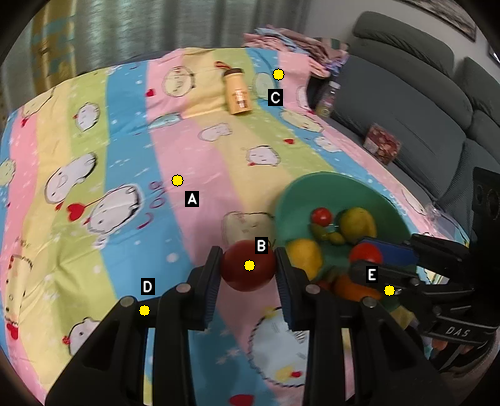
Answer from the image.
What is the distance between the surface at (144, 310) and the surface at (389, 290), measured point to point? 5.4 in
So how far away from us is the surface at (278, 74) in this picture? 22.5 in
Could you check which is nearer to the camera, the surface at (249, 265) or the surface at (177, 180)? the surface at (249, 265)
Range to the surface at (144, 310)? 2.5 in
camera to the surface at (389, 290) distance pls 3.6 in
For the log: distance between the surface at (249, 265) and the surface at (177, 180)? 10.0 in
